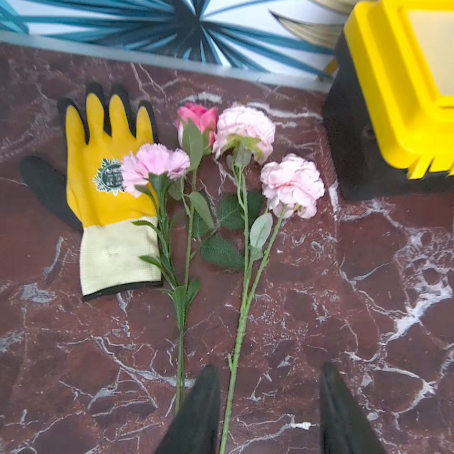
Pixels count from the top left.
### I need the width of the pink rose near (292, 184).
Approximately 0.067 m

